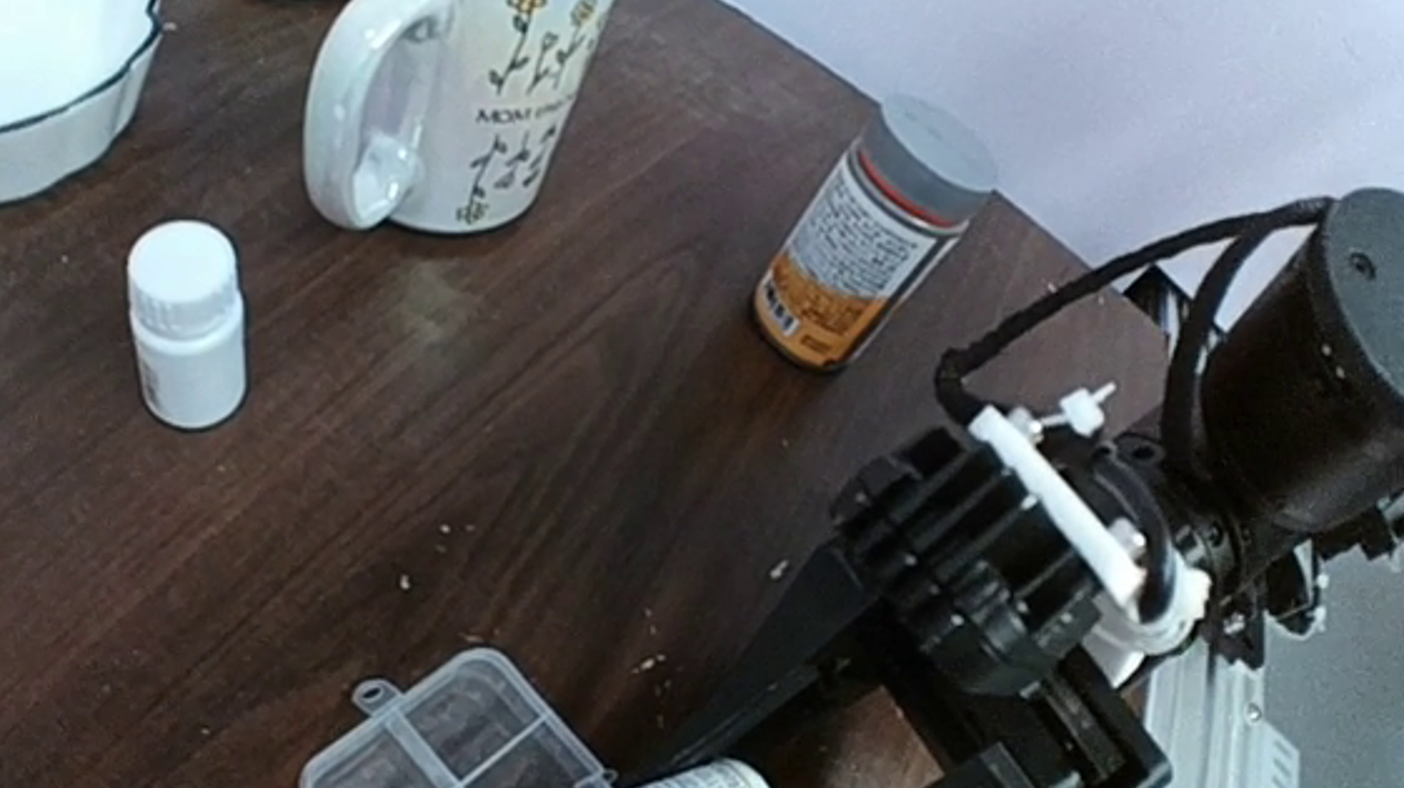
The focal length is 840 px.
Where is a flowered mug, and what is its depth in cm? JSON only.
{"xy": [446, 76], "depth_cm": 24.9}
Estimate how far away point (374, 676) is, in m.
0.21
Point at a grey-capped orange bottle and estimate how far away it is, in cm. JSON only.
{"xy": [907, 186], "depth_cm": 26.9}
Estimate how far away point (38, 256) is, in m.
0.24
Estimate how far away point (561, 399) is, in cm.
28.9
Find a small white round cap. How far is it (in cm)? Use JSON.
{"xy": [186, 261], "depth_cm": 19.6}
